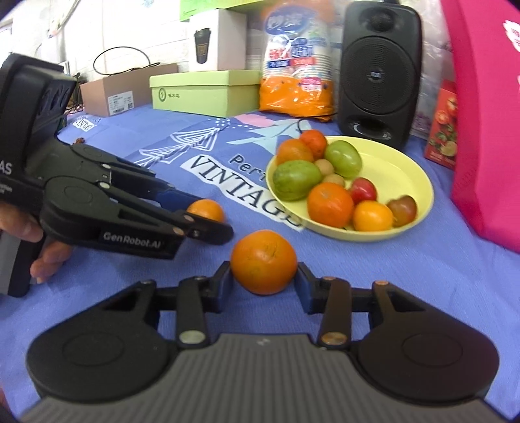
1. For a 2cm opening, is the larger orange at <264, 262> narrow enough? True or false?
false
2. distance camera the larger orange at <264, 262>
In centimetres, please.
11.7
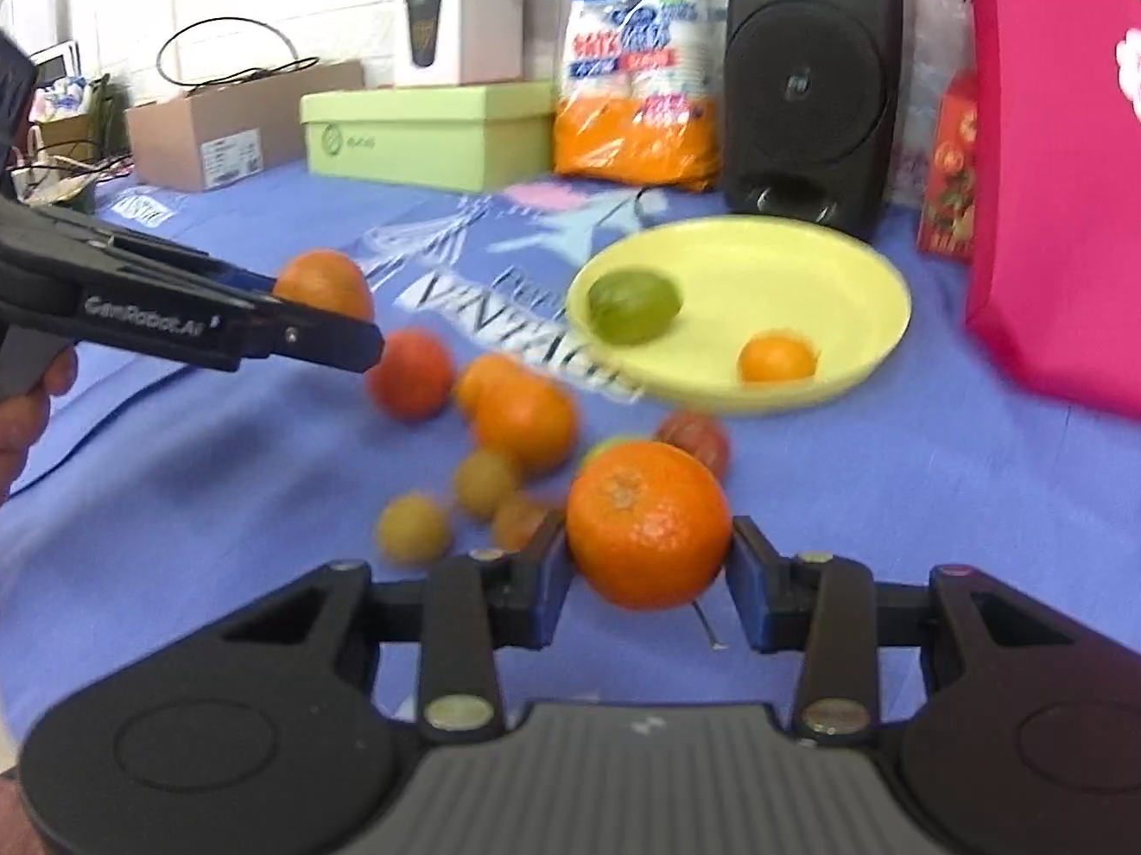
3. For a 6.2cm opening, is the mandarin at <649, 524> narrow enough? True or false?
true
4. distance camera the mandarin at <649, 524>
In centimetres, please.
12.0
